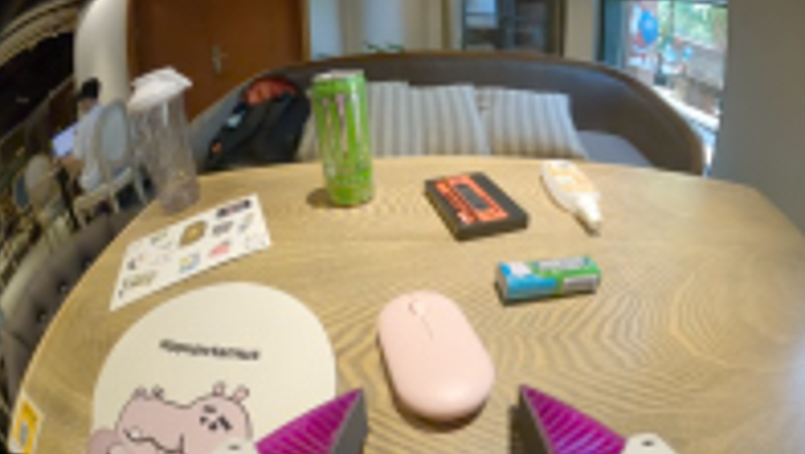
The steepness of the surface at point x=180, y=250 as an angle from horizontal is 1 degree.
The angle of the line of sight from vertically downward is 59 degrees.
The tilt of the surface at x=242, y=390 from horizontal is 0 degrees.
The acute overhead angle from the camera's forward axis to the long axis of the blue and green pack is 86 degrees.
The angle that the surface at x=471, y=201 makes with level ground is 1 degree.
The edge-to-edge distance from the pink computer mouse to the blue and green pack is 4 cm.
